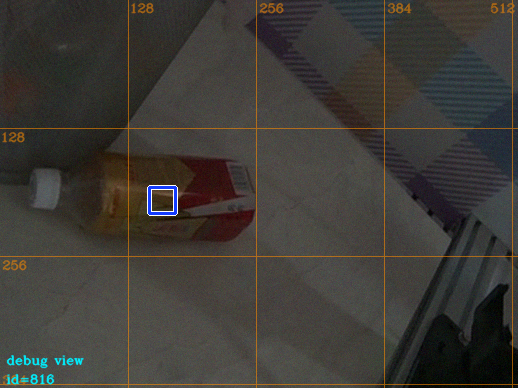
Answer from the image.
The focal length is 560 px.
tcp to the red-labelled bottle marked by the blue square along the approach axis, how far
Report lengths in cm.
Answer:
30.9
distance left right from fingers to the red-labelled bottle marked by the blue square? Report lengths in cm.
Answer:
left 7.1
